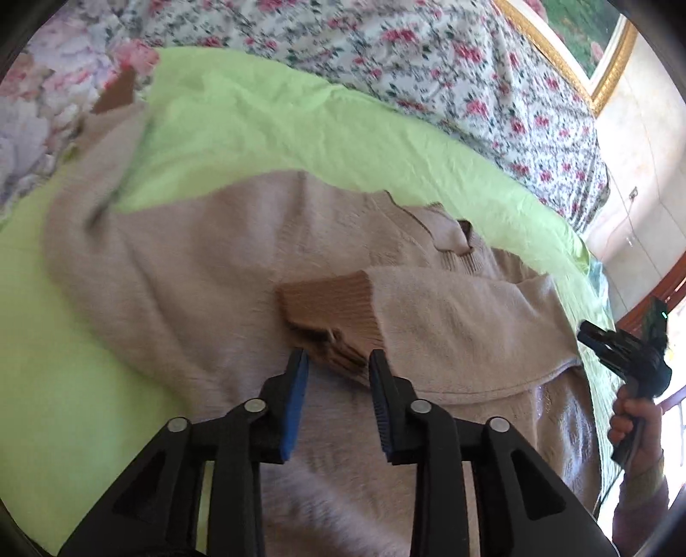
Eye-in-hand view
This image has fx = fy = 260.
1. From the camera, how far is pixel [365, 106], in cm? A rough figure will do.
about 33 centimeters
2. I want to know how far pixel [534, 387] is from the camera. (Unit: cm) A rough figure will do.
about 22 centimeters
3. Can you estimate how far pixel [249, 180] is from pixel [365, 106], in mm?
about 255 millimeters
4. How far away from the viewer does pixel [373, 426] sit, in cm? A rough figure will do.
about 15 centimeters
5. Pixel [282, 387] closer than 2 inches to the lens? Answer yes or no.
no
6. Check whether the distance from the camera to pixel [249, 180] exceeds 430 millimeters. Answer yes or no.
no
